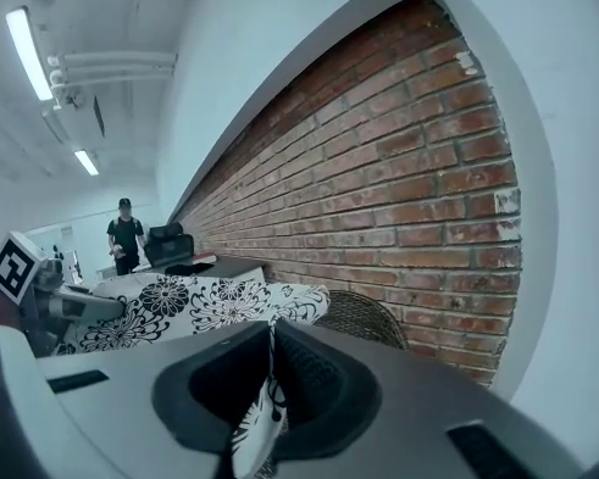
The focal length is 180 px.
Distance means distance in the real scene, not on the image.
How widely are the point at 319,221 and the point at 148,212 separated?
5.14m

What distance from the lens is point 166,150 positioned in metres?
1.93

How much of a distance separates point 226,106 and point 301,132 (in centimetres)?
40.1

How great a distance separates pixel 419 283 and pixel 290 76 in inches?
29.74

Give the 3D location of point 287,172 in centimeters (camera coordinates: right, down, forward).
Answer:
(-4.7, -27.7, 72.7)

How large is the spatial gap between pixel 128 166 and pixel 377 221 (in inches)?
215.56

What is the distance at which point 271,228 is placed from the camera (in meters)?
0.90

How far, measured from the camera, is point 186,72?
3.213ft

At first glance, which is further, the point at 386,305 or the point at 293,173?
the point at 293,173

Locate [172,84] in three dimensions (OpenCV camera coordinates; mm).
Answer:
(-1313, -1682, 1307)

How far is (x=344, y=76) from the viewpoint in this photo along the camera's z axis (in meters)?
0.44

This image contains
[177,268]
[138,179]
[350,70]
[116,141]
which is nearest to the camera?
[350,70]

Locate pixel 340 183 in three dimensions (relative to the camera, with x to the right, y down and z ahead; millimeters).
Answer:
(135, -178, 571)

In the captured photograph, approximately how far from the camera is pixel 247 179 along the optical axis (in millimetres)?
958

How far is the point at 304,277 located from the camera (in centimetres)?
81.0

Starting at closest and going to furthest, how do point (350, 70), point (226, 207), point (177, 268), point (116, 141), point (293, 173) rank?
point (350, 70) → point (293, 173) → point (177, 268) → point (226, 207) → point (116, 141)

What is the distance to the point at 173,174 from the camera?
1829 millimetres

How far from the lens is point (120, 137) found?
2.15 m

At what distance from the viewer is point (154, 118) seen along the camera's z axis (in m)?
2.16

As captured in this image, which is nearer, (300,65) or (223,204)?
(300,65)

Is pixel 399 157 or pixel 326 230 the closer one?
pixel 399 157

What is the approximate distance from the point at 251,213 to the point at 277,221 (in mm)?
230

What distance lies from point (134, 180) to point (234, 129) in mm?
4916
